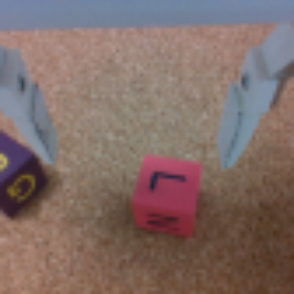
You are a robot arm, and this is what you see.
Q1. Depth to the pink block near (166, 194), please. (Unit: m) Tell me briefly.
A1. The distance from the camera to the pink block near (166, 194) is 0.203 meters.

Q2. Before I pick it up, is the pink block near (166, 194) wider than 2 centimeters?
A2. yes

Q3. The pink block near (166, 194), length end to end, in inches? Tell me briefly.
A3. The real-world length of the pink block near (166, 194) comes to approximately 1.7 inches.

